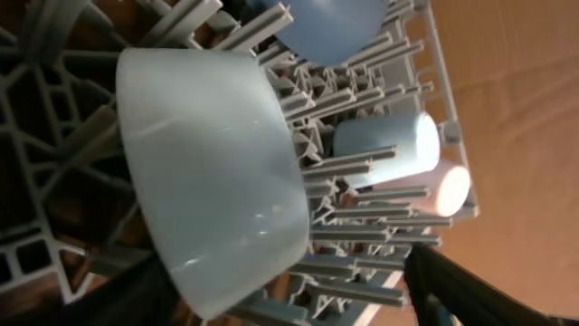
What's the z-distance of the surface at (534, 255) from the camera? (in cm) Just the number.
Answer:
48.2
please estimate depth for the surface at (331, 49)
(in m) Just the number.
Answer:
0.230
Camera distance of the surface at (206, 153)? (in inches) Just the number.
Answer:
3.5
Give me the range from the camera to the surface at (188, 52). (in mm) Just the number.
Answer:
108
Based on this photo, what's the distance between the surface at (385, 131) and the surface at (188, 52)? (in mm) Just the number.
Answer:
214
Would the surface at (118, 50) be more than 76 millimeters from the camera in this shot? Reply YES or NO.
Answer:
YES.
